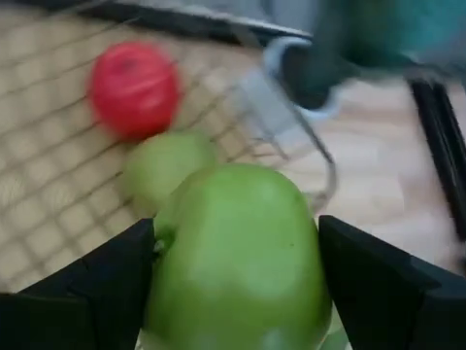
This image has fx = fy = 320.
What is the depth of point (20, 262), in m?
0.244
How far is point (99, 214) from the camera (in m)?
0.278
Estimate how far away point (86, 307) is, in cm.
5.9
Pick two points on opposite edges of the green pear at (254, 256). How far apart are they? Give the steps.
Real size: about 4.8 cm
Endpoints: (159, 256), (319, 256)
Size in the image = 319 - 159 = 160 px
